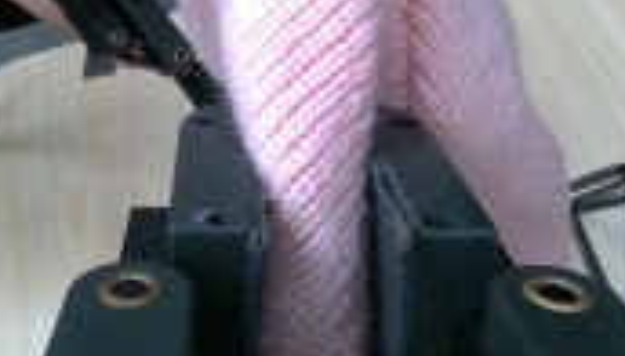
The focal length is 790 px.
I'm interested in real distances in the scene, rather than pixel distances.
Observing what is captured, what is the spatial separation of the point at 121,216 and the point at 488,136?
1.069 ft

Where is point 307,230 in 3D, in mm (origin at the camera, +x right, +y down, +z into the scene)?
(-1, 6, 89)

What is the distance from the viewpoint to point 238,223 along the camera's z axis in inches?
3.07

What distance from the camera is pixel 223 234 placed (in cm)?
7.6

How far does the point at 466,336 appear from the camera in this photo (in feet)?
0.255

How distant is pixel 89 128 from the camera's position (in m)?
0.456

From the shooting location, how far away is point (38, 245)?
41.7 centimetres

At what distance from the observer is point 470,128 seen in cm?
11.8

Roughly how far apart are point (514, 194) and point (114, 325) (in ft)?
0.253

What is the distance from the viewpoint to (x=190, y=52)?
0.253 metres

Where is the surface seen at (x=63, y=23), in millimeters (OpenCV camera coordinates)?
(-86, -53, 263)

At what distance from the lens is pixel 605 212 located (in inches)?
14.82

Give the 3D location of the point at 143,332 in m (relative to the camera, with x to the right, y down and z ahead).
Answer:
(-0.014, 0.012, 0.064)

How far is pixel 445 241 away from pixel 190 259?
2.4cm

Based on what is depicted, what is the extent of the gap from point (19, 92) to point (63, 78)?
30mm

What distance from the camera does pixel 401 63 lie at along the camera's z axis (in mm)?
112
